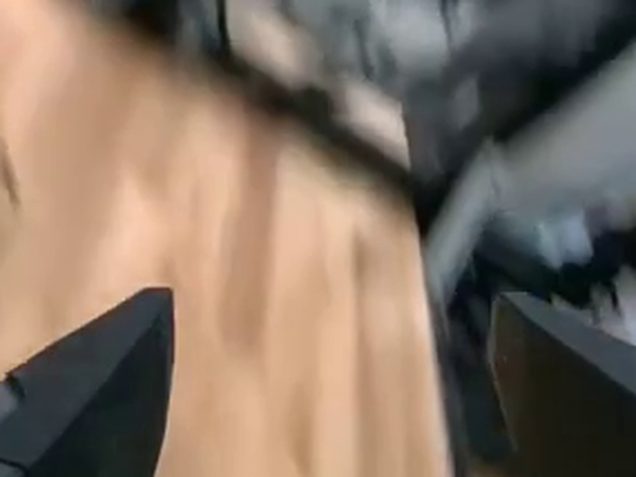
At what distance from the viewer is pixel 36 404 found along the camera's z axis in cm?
6.8

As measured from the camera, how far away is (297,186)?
689mm

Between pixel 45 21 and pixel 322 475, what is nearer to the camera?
pixel 322 475

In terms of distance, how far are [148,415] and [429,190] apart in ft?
2.339

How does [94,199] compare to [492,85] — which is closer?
[94,199]

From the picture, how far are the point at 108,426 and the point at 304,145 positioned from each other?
0.679m

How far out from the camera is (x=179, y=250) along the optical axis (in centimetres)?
52.6

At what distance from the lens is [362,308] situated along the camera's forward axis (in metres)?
0.637

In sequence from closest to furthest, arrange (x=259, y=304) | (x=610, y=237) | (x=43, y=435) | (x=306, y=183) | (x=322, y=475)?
(x=43, y=435) → (x=322, y=475) → (x=259, y=304) → (x=306, y=183) → (x=610, y=237)

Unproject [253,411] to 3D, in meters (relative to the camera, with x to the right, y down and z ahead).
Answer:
(-0.043, 0.113, 0.482)

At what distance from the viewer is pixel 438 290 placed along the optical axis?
73.0 centimetres

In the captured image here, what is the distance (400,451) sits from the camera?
55.4cm

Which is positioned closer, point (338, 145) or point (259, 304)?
point (259, 304)

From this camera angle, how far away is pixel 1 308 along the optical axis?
401mm

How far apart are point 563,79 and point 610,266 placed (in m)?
0.275

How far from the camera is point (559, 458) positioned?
0.090 m

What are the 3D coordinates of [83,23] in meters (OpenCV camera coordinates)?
(-0.207, -0.190, 0.617)

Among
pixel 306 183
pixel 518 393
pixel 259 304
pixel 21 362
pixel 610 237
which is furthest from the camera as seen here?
pixel 610 237

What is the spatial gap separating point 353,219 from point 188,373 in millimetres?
298

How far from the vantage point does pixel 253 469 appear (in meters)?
0.453

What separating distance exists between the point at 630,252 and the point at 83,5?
2.108ft

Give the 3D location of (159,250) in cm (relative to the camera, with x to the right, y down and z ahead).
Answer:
(-11.4, 0.8, 51.4)

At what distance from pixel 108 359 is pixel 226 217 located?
51.1 cm
